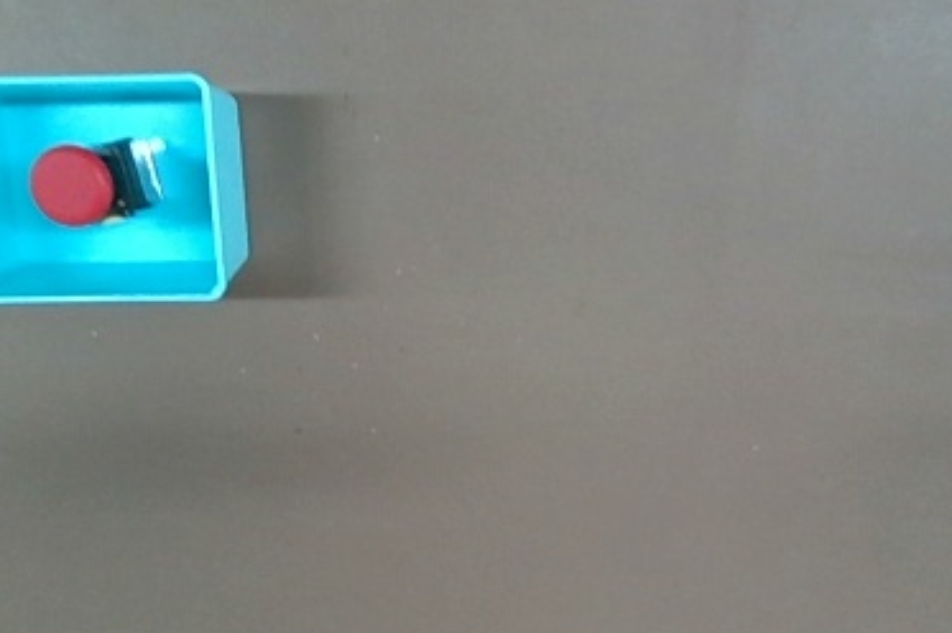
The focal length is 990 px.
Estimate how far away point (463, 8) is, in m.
0.518
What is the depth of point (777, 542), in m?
0.591
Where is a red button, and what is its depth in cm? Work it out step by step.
Pixel: (72, 187)
Opposite edges: (31, 186), (113, 186)
Size in the image = 113 - 31 = 82 px
Real size ~ 3.8 cm
Distance = focal length * real size / size in the image = 990 * 3.8 / 82 = 45.9 cm
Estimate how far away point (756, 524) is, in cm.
58.8
